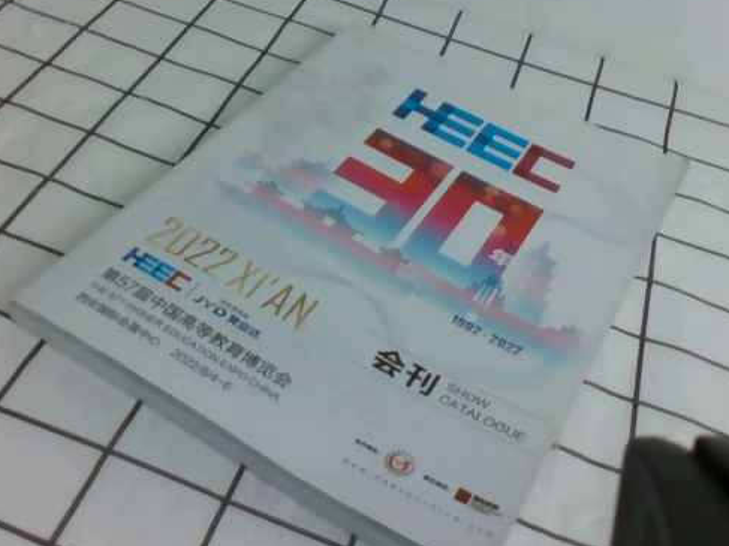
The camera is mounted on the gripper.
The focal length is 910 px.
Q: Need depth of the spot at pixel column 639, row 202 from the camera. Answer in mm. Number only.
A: 488
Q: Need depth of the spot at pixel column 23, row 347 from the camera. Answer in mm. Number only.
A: 356
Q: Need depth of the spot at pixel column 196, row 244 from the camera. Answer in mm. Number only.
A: 390
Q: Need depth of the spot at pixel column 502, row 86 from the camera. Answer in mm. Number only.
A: 537
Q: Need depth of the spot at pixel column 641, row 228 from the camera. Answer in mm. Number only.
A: 475
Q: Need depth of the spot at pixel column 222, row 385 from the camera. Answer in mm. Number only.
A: 339
